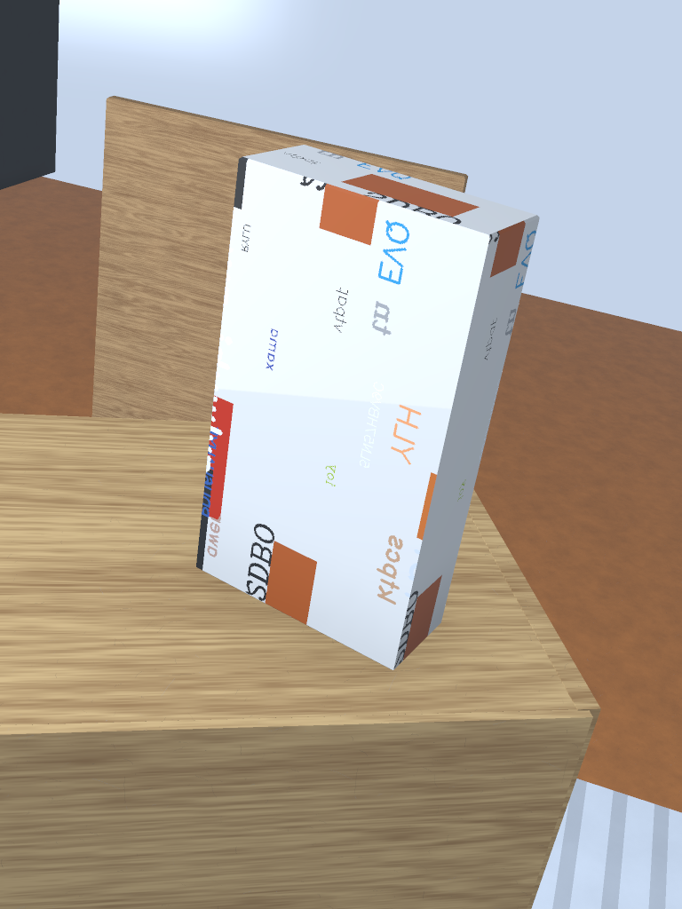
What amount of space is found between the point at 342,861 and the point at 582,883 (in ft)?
2.381

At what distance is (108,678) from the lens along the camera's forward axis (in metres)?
0.358

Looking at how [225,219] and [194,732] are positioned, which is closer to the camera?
[194,732]

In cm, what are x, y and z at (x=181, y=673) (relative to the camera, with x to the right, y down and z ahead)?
(-5.4, 7.4, 36.6)

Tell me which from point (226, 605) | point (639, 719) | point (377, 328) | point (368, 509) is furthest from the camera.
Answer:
point (639, 719)

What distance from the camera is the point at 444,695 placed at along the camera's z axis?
0.376 metres

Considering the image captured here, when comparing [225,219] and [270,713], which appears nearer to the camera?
[270,713]

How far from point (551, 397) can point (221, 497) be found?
3.638 meters

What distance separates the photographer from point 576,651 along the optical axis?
2612 millimetres

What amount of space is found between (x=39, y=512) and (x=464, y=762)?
0.643 feet

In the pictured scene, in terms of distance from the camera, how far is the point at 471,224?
1.033 ft

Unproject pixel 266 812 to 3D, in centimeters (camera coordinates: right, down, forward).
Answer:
(-2.5, 12.3, 36.9)

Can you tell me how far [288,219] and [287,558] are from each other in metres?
0.123

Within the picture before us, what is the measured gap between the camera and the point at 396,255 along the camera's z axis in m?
0.325

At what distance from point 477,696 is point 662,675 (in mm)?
2356

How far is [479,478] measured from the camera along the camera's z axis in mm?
3311

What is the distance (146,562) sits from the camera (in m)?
0.419

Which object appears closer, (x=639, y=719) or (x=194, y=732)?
(x=194, y=732)

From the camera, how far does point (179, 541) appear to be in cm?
43.5

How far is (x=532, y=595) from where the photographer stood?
1.437ft

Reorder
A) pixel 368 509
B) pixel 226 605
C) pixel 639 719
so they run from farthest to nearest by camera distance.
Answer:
pixel 639 719, pixel 226 605, pixel 368 509

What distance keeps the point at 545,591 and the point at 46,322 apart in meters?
2.066

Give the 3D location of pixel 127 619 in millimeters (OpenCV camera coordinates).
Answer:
(-77, 59, 387)
